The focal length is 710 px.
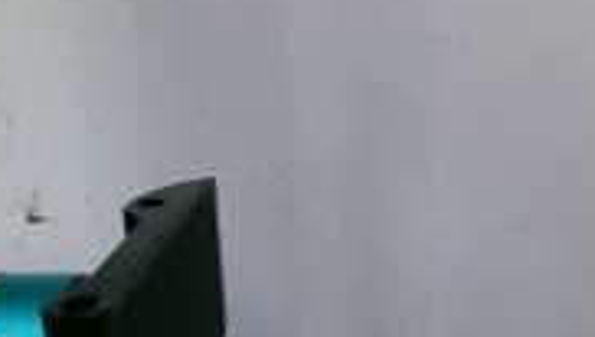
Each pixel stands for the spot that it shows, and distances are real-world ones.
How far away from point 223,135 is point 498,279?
12.5cm

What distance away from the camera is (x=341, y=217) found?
0.938 ft

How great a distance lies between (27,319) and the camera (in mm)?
83

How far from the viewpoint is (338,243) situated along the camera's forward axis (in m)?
0.288

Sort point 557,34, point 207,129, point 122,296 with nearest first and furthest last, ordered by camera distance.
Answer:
point 122,296, point 557,34, point 207,129

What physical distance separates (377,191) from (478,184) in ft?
0.132

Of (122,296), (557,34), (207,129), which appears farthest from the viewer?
(207,129)

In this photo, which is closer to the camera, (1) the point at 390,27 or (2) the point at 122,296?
(2) the point at 122,296

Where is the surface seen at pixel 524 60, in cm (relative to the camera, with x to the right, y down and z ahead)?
(8.8, -4.1, 26.7)

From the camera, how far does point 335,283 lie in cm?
29.0

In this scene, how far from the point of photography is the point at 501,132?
27.2cm

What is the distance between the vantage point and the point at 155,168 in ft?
0.970

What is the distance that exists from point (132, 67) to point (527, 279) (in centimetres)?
17.9

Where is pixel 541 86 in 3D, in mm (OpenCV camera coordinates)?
(94, -32, 267)

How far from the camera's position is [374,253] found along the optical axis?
0.938ft

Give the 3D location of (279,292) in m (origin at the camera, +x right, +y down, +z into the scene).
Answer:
(-0.007, 0.052, 0.294)

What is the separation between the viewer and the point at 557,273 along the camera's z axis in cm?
27.5

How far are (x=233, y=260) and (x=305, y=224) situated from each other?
0.034 metres

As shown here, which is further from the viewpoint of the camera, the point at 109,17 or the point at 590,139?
the point at 109,17

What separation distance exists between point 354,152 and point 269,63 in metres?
0.047

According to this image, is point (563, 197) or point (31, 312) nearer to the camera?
point (31, 312)

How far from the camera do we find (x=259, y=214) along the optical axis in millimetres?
291

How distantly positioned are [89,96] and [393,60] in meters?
0.121
